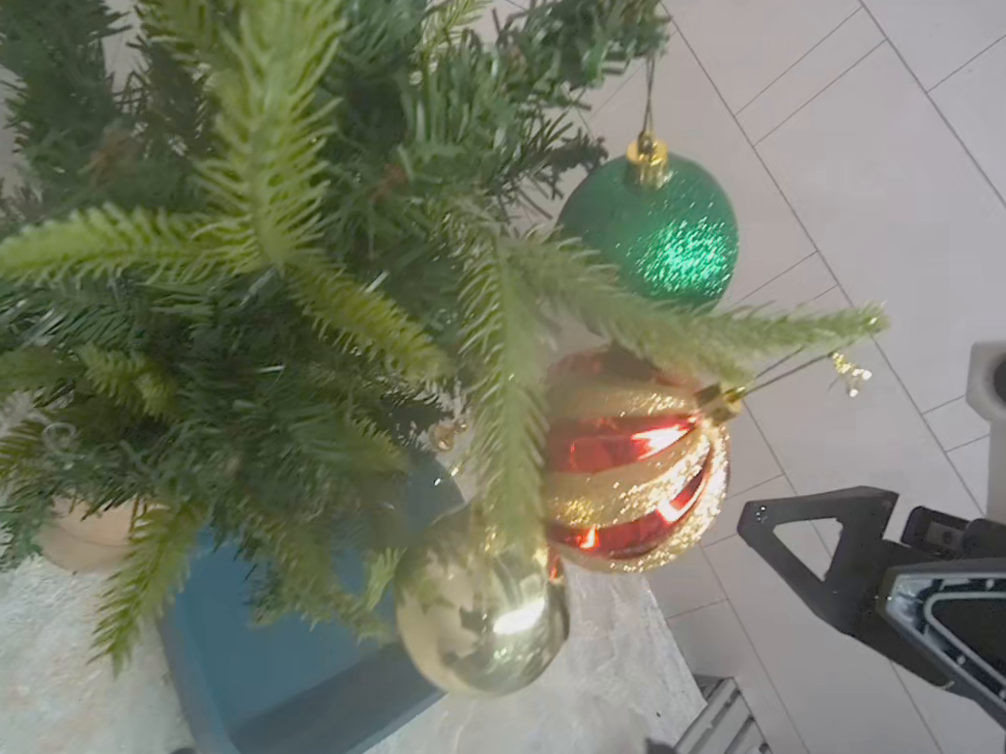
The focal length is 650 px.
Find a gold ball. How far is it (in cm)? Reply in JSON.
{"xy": [483, 608], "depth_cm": 19.0}
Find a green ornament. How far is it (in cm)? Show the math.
Location: (650, 210)
Opposite edges: (599, 168), (728, 285)
Size in pixels = √((728 - 599)² + (285 - 168)²) = 174 px
Actual size ≈ 5.1 cm
Depth = focal length × actual size / size in pixels = 650 × 5.1 / 174 = 19.1 cm
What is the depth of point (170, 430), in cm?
21.7
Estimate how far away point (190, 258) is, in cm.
15.3
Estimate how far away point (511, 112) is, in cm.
16.0
